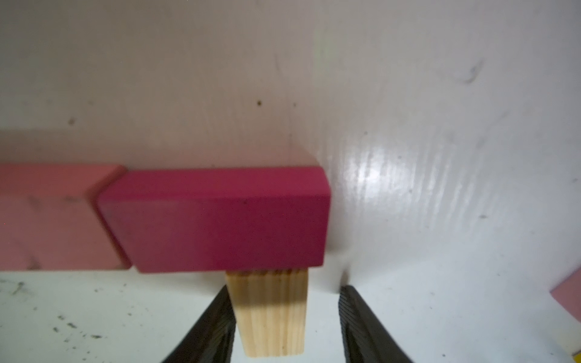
Could you estimate how far the spot at pixel x=254, y=151 is from the camera, in cm? No need to be exact.
6 centimeters

Which sits further from the lens, the spot at pixel x=253, y=287 or the spot at pixel x=493, y=42?
Options: the spot at pixel x=253, y=287 | the spot at pixel x=493, y=42
the spot at pixel x=253, y=287

At what distance from the camera does the spot at pixel x=488, y=334 appear?
Options: 3 centimeters | 6 centimeters | 13 centimeters
13 centimeters

Which is closer to where the photo was taken from, the spot at pixel x=496, y=351 or the spot at pixel x=396, y=326?
Options: the spot at pixel x=496, y=351 | the spot at pixel x=396, y=326
the spot at pixel x=396, y=326

Looking at this photo, what's the depth of the spot at pixel x=412, y=347?
Options: 23 centimeters | 13 centimeters | 8 centimeters
13 centimeters

How far does the spot at pixel x=496, y=351 sit from the spot at pixel x=396, y=326?
Options: 39 centimeters | 15 centimeters | 24 centimeters | 9 centimeters
9 centimeters

How far off is the spot at pixel x=412, y=347 from the spot at pixel x=488, y=334?
Options: 9 centimeters | 3 centimeters | 1 centimeter | 5 centimeters
5 centimeters

